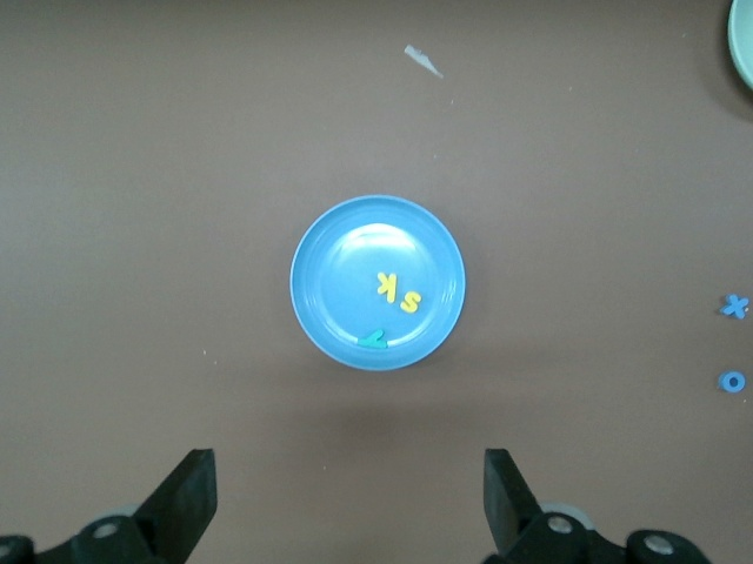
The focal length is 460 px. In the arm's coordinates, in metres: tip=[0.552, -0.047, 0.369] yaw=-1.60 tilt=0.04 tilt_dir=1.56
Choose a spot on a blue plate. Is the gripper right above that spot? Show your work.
Blue plate: at (378, 273)
Where the gripper would land: (386, 312)
Gap right in the picture: about -0.008 m
Gap up in the picture: about 0.046 m
Picture right, in the arm's axes = (cos(yaw), sin(yaw)) = (cos(-1.60), sin(-1.60)) = (-0.029, -1.000)
Picture up, in the arm's axes = (-sin(yaw), cos(yaw)) = (1.000, -0.029)
Move = gap right * picture right + gap up * picture up = -0.008 * (-0.029, -1.000) + 0.046 * (1.000, -0.029) = (0.046, 0.007) m
New position = tip + move = (0.552, -0.047) + (0.046, 0.007) = (0.598, -0.040) m
Length of the move = sqrt(0.046^2 + 0.007^2) = 0.047 m
Lined up (within 0.02 m)? 0.047 >= 0.02, so no
